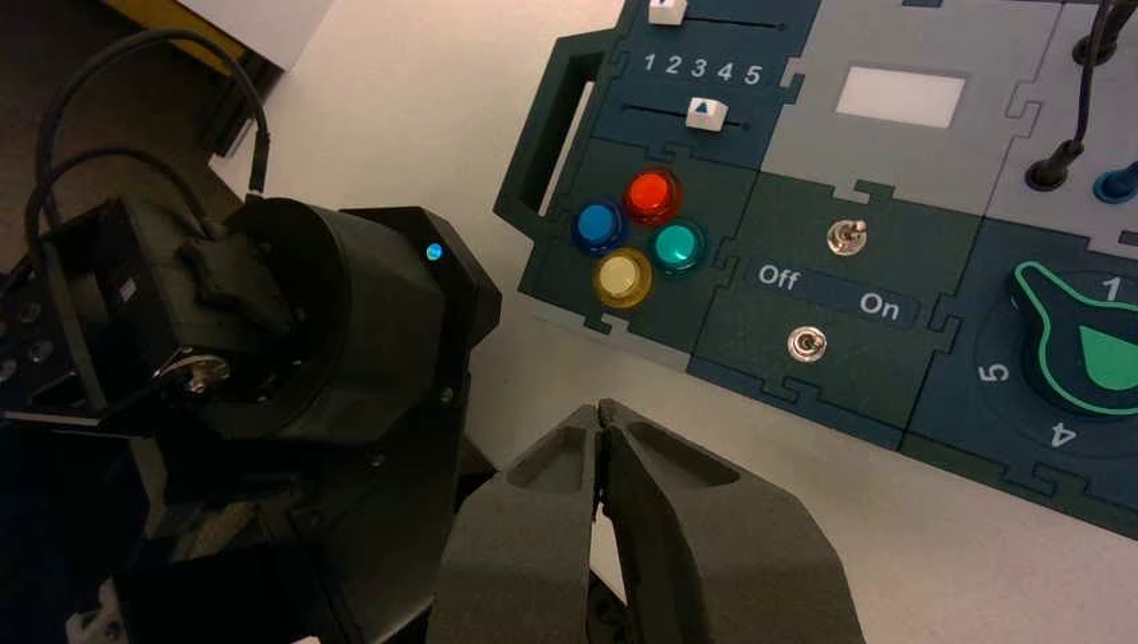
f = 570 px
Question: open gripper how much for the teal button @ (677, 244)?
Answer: 0.9 inches

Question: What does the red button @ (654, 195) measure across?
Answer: 1.2 inches

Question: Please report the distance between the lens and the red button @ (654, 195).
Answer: 11.9 inches

